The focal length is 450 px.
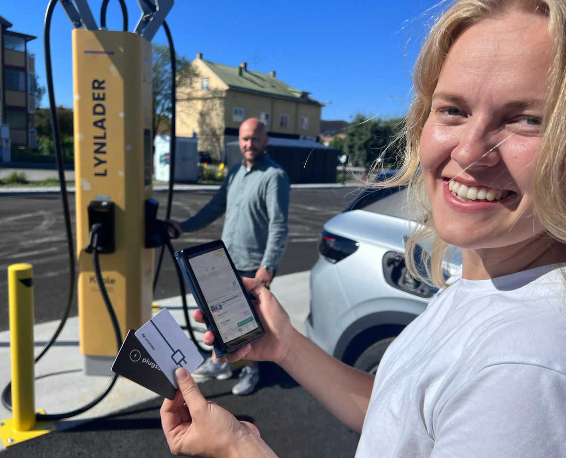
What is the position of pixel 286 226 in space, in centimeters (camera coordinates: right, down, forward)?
(3, -2, 349)

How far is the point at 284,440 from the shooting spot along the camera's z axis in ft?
9.39

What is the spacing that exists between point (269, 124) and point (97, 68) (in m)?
35.6

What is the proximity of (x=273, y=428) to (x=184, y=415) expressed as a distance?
1.91 m

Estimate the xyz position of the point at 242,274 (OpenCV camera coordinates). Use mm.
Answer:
(-323, 363, 3621)

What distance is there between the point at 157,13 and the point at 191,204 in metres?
12.7

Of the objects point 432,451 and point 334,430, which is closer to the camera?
point 432,451

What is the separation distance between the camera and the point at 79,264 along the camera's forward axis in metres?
3.23

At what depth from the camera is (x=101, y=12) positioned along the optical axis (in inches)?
117

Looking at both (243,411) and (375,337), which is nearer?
(375,337)

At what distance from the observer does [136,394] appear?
3.33 m

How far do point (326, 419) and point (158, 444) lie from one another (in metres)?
1.11

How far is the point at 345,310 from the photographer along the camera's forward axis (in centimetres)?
269

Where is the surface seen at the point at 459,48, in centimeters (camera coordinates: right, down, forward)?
(38, -39, 98)

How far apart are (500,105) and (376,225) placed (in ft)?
6.60

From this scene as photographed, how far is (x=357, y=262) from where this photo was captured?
2.70 m

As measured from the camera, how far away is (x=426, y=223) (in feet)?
4.93

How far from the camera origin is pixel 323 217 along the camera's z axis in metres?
14.1

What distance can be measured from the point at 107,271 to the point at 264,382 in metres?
1.46

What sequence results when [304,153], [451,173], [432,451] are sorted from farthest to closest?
[304,153], [451,173], [432,451]

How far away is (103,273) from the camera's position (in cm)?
324

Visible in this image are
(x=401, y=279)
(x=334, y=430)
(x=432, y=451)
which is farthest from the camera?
(x=334, y=430)

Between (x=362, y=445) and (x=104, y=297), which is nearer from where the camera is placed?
(x=362, y=445)
